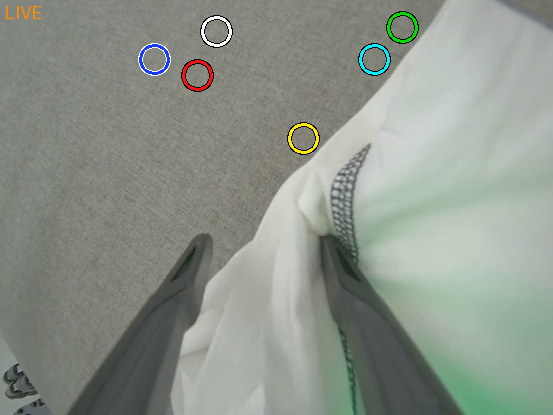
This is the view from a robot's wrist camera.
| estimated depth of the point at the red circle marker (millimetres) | 147 |
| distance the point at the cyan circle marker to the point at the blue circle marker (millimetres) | 121 |
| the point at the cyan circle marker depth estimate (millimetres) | 123 |
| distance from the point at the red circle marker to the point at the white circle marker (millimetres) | 27 |
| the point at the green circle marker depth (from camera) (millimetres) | 125 |
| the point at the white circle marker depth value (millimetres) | 151 |
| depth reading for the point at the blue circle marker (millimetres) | 159 |
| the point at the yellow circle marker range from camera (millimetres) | 120 |
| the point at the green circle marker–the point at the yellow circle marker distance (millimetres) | 67 |
